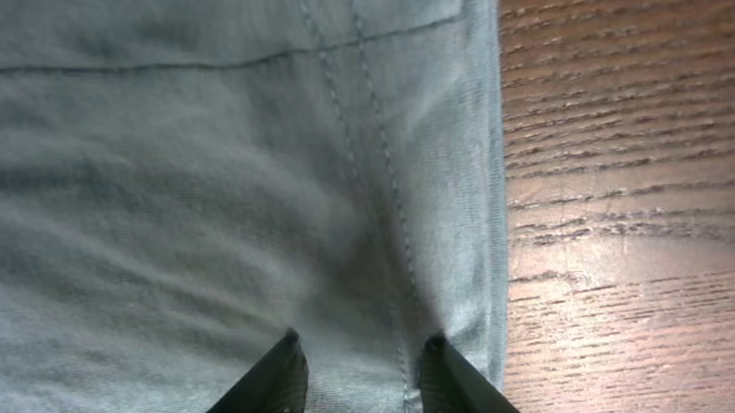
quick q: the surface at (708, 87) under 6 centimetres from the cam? No.
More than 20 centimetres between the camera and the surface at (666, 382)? No.
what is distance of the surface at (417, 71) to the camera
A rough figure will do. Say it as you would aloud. Seven centimetres.
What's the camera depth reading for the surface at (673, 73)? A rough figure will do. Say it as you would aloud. Seven centimetres.
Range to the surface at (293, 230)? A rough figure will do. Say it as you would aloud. Eight centimetres.
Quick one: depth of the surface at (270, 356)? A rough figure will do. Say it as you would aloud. Eight centimetres.
